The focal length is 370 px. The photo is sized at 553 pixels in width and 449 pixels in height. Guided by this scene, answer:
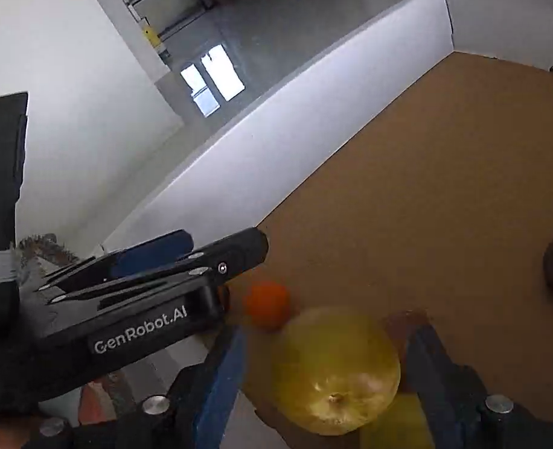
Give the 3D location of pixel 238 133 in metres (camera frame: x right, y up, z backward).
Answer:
(-0.030, 0.070, -0.284)

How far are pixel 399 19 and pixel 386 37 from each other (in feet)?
0.10

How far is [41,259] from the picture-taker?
835mm

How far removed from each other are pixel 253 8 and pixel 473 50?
3.69 metres

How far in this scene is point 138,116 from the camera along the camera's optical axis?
1.74 metres

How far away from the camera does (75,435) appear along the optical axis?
6.6 centimetres

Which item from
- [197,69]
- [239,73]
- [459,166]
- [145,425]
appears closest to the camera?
[145,425]

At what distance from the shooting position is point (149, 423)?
0.228 feet

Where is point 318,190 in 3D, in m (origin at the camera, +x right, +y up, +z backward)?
(0.037, 0.030, -0.329)

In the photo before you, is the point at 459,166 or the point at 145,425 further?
the point at 459,166

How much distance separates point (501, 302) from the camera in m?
0.19

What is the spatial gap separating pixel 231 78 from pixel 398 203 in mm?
2193

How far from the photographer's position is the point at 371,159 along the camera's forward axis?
0.32m

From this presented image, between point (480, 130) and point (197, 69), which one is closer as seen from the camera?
point (480, 130)

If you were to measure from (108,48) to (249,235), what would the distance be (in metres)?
1.74

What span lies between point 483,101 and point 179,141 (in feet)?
5.97

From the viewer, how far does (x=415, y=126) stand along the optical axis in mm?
328

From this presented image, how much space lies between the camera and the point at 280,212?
33.2cm

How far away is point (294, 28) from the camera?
242.5cm

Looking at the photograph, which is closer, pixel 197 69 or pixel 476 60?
pixel 476 60

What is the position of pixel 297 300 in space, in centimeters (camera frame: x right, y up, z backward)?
(1.5, -5.5, -26.5)

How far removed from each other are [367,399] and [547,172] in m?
0.24

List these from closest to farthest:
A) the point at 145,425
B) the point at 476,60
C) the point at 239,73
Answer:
the point at 145,425 < the point at 476,60 < the point at 239,73
